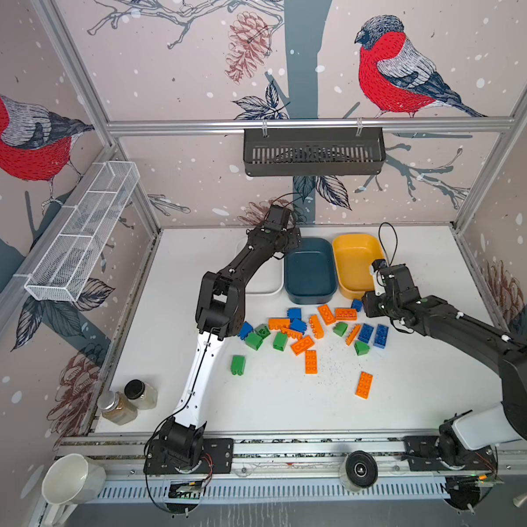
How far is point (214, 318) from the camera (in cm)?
67.4
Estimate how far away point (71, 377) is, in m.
0.82
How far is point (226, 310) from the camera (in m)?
0.67
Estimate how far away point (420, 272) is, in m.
1.09
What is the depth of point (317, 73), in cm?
87.0
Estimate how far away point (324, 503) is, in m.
0.69
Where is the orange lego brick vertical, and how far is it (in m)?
(315, 323), 0.956 m
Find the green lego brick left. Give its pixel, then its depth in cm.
(253, 340), 91.7 cm
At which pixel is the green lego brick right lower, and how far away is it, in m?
(361, 348), 0.897 m
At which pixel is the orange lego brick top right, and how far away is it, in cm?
(341, 313), 97.7 cm
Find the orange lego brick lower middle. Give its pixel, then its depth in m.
(311, 355), 0.903 m
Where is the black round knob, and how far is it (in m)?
(360, 467), 0.635 m
